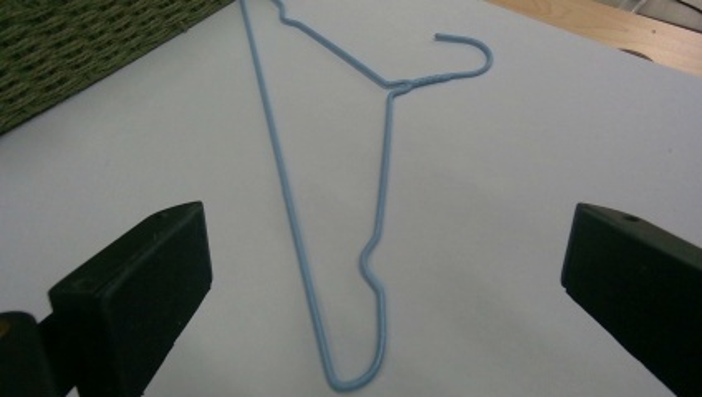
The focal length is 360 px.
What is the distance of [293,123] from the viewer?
0.936 ft

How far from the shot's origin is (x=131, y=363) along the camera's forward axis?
0.06m

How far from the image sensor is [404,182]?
250mm

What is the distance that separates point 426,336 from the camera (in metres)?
0.20

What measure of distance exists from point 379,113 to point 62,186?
245 millimetres

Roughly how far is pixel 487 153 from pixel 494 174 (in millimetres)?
19

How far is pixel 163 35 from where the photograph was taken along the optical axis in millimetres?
343

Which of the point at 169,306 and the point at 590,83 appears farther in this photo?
the point at 590,83

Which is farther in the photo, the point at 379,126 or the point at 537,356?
the point at 379,126

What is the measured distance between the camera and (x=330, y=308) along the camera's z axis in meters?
0.21

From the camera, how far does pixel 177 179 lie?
26.2cm

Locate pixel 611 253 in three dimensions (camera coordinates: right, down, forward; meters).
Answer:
(0.057, 0.012, 0.078)

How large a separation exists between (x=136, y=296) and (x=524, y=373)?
0.19 meters

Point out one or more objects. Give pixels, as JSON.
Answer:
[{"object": "hanger", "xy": [285, 191]}]

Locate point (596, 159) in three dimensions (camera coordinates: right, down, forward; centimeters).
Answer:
(17.3, -2.7, 25.0)

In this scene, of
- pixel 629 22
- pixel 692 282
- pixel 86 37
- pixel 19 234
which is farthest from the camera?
pixel 629 22

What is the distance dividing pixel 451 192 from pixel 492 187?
0.093ft

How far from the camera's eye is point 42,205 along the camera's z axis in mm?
256
